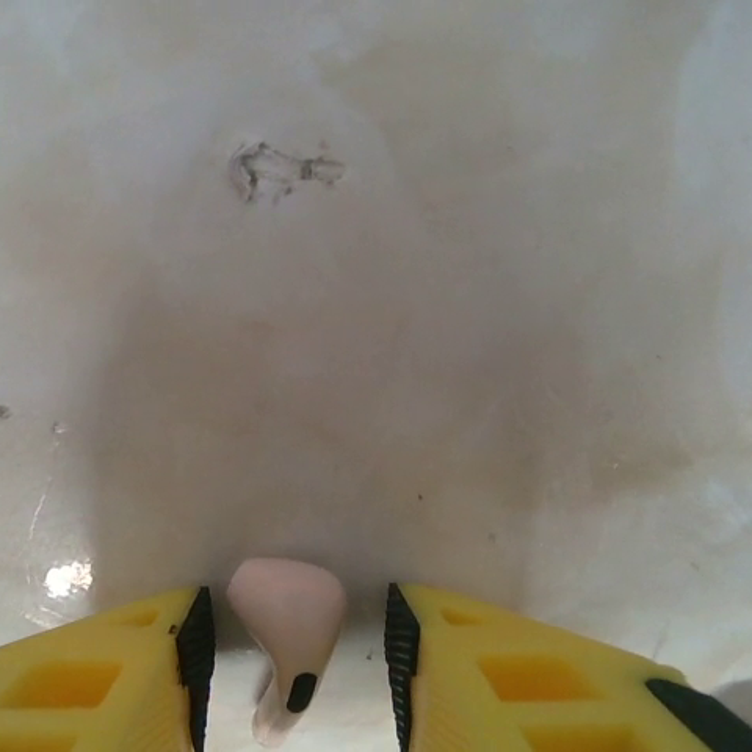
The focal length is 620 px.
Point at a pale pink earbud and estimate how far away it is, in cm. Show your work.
Pixel: (284, 602)
Opposite edges: (279, 558), (308, 707)
Span in pixels = √((308 - 279)² + (707 - 558)²) = 152 px
Actual span ≈ 2.3 cm
Depth = focal length · actual span / span in pixels = 620 · 2.3 / 152 = 9.4 cm
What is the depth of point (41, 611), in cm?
9.3
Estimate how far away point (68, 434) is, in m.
0.085
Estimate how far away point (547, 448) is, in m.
0.085
